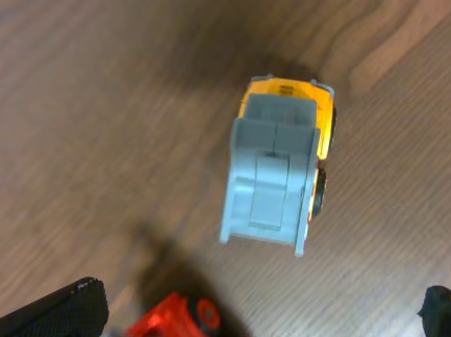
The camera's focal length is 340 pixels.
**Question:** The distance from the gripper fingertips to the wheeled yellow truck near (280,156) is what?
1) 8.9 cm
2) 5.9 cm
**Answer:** 1) 8.9 cm

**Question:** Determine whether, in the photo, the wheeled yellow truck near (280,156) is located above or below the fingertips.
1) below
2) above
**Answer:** 2) above

